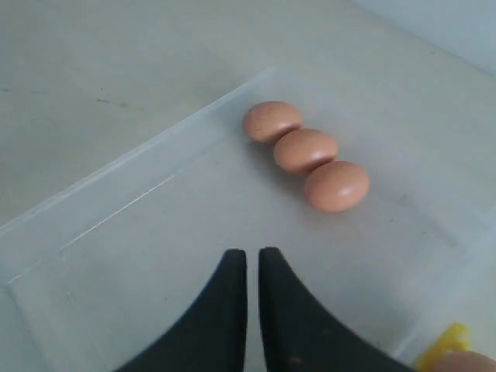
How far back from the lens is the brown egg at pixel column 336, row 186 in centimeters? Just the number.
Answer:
32
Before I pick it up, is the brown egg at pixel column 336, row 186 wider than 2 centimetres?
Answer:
yes
